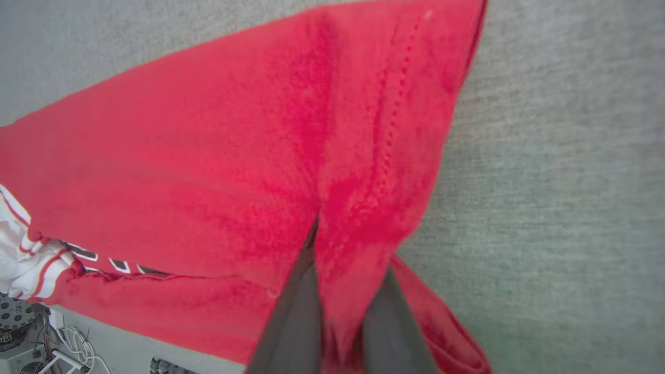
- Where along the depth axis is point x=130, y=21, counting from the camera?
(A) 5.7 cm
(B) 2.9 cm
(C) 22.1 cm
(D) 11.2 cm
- D
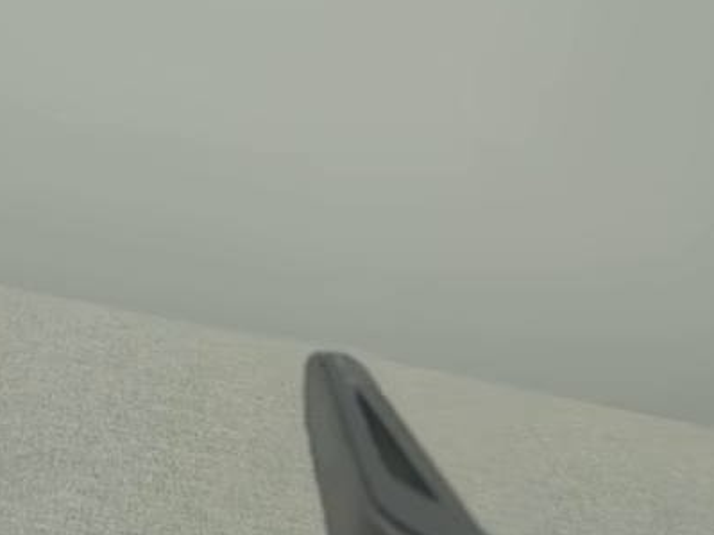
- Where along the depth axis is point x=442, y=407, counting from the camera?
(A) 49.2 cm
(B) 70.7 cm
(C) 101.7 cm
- A
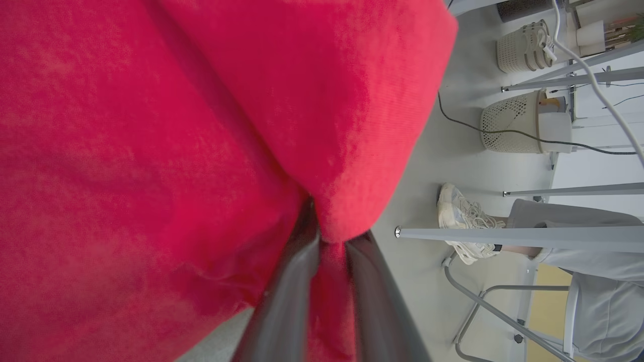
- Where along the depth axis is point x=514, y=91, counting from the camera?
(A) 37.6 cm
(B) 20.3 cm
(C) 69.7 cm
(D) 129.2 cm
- D
